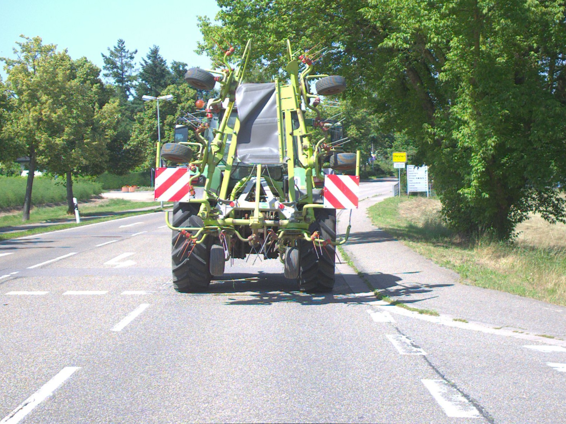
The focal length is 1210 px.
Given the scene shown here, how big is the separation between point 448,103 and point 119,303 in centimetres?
1779

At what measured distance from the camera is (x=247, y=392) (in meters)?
8.82

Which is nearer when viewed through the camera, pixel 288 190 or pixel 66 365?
pixel 66 365

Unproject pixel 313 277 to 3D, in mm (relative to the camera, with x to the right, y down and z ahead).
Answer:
(426, 893, 16670)

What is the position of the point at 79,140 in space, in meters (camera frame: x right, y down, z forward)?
(-10.36, -3.63, 61.54)

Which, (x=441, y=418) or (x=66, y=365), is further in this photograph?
(x=66, y=365)

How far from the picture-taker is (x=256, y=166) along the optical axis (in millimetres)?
17074

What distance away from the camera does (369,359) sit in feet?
34.4

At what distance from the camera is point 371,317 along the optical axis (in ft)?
45.6

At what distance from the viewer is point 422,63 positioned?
28835 mm

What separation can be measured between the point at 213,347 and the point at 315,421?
3.60m

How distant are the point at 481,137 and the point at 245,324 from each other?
46.4ft

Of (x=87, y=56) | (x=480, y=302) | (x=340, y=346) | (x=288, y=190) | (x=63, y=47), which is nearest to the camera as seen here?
(x=340, y=346)

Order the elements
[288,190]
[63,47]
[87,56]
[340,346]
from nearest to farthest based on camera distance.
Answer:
[340,346] < [288,190] < [63,47] < [87,56]

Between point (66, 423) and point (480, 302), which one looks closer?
point (66, 423)

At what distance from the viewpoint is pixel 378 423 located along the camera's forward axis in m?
7.68

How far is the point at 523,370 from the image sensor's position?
10.1m

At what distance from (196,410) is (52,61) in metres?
50.2

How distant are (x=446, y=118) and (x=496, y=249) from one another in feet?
10.5

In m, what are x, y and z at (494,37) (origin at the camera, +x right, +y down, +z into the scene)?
(4.51, -3.70, 25.85)

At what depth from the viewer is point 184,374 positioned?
9.57 metres

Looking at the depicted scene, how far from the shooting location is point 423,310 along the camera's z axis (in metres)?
14.8

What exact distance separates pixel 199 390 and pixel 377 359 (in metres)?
2.19
